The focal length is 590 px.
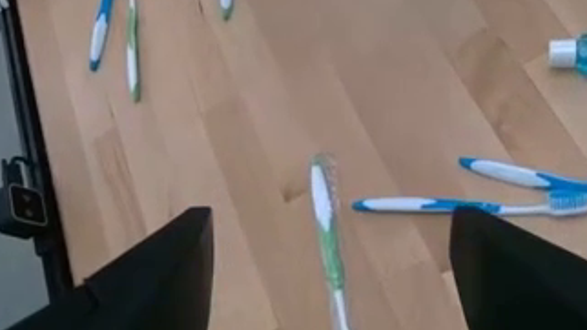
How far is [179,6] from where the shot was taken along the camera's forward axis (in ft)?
2.15

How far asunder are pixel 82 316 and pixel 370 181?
46.0 cm

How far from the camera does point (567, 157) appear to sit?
463mm

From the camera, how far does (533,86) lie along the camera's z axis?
489 mm

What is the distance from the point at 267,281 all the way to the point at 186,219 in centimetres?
43.6

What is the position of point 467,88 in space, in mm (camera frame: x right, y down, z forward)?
(150, -66, 508)

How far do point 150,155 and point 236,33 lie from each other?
156 mm

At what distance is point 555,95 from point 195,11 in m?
0.38

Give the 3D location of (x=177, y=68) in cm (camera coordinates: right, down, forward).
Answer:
(-12.5, -10.4, 62.9)

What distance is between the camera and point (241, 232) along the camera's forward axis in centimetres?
54.5

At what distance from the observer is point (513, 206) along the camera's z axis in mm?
465

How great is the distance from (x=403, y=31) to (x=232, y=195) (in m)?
0.22

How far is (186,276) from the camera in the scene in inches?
3.29

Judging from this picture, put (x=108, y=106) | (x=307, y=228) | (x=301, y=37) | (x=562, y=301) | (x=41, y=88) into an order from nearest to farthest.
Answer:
(x=562, y=301) < (x=307, y=228) < (x=301, y=37) < (x=108, y=106) < (x=41, y=88)

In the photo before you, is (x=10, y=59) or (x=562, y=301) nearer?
(x=562, y=301)

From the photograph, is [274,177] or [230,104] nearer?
[274,177]

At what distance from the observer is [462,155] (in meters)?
0.49

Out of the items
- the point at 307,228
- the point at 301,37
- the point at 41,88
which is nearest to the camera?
the point at 307,228

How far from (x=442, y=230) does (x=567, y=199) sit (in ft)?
0.32

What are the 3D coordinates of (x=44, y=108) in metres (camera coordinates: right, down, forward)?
(-0.292, -0.067, 0.684)

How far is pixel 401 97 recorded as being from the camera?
52.8 centimetres

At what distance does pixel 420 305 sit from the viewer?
0.47 meters
